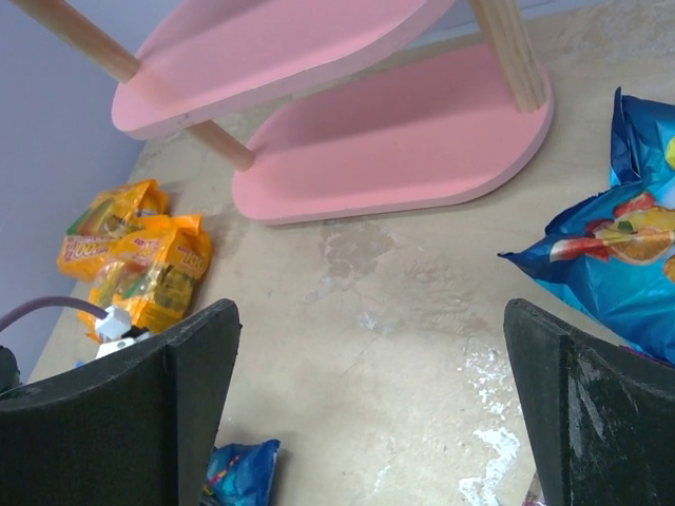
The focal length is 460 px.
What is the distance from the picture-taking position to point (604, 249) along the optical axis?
28.0 centimetres

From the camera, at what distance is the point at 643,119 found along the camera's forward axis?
0.305m

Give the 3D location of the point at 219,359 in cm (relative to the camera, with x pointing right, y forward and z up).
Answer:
(-3.3, 13.3, -3.1)

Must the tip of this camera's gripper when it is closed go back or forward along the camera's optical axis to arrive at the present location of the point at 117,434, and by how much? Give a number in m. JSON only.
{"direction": "back", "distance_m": 0.067}

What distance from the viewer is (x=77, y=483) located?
0.072m

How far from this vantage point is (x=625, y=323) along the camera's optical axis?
26.7 centimetres

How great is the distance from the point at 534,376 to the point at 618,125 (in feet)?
0.945

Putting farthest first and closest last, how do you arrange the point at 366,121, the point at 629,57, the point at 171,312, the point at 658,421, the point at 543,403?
1. the point at 171,312
2. the point at 366,121
3. the point at 629,57
4. the point at 543,403
5. the point at 658,421

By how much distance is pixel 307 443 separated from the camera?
409mm

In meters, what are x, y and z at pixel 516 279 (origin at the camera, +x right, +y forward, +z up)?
(0.144, 0.358, -0.022)

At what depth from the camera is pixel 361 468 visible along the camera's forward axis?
1.212 feet

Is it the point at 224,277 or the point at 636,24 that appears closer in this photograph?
the point at 636,24

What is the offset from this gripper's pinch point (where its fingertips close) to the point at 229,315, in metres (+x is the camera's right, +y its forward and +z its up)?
(-0.044, -0.007, -0.001)

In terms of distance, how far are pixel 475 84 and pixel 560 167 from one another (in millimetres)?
120

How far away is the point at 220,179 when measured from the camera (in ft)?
2.236

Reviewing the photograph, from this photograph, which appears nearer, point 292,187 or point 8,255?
point 292,187

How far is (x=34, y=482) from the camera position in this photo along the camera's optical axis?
0.065m

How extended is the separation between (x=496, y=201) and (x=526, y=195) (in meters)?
0.027

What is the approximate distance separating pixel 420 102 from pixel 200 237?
0.319 metres

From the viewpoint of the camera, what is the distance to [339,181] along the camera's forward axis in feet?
1.603

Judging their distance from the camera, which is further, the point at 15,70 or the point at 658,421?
the point at 15,70

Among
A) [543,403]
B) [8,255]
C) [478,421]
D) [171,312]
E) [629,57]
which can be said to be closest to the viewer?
[543,403]

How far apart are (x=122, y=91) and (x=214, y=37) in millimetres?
133

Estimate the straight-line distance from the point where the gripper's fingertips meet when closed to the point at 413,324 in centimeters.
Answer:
25.7

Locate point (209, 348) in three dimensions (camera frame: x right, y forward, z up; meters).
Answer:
(-0.034, 0.124, -0.025)

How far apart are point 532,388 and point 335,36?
10.14 inches

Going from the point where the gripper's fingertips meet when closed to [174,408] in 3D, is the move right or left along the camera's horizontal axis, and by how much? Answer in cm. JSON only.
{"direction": "left", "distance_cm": 4.7}
